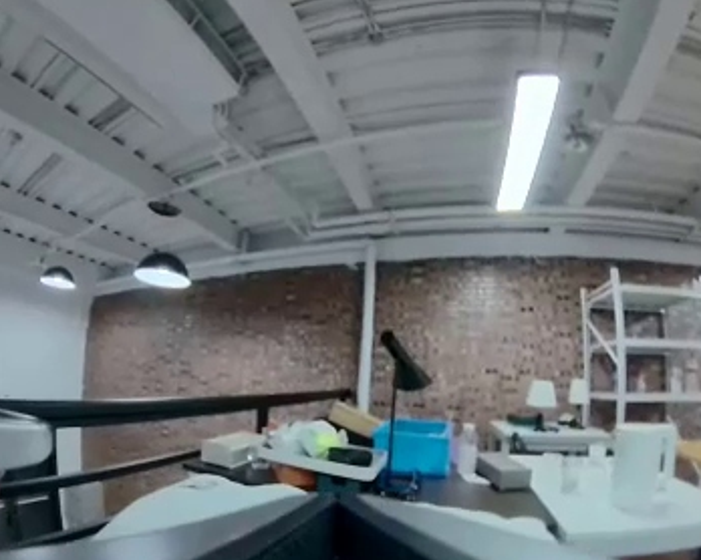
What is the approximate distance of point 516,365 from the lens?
2.60 metres

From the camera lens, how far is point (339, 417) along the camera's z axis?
1.23 meters

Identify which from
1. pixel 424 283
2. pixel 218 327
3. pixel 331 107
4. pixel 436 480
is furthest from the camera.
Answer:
pixel 218 327

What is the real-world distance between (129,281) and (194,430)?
2.96 m

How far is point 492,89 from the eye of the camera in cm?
189.8

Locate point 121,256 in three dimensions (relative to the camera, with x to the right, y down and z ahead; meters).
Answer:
(-3.606, -0.519, 4.209)

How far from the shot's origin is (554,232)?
2870 mm

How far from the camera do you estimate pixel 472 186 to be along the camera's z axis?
294.2 cm

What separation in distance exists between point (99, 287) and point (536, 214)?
7.10 m

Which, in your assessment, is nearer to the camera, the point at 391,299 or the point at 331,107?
the point at 331,107

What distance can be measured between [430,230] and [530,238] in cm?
104.6

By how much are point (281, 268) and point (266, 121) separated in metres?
1.88

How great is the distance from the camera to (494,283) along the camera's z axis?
2941 mm

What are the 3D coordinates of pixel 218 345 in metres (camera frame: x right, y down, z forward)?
(-1.754, 0.822, 3.749)

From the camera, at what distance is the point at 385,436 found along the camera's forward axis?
105.2 centimetres

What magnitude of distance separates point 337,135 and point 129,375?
4840 mm

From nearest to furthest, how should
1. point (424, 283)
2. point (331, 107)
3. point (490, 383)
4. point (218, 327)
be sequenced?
point (331, 107) < point (490, 383) < point (424, 283) < point (218, 327)

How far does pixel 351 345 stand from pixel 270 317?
1.11 meters

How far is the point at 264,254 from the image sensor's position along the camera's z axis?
12.205 feet

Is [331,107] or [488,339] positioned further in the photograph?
[488,339]

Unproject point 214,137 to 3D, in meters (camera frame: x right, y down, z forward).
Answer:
(-1.126, -1.247, 2.438)

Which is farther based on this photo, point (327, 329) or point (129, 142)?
point (327, 329)

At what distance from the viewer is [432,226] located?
2967mm
